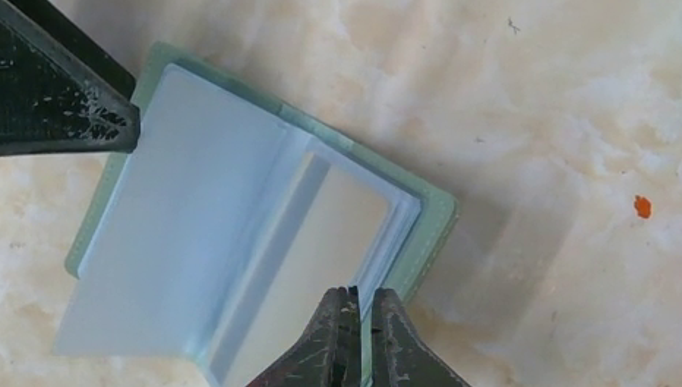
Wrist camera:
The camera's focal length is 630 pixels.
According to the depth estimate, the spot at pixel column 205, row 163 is 24.4 cm from the camera.
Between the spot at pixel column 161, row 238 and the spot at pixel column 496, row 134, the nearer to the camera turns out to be the spot at pixel column 496, row 134.
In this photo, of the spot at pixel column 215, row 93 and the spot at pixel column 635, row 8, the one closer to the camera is the spot at pixel column 635, row 8.
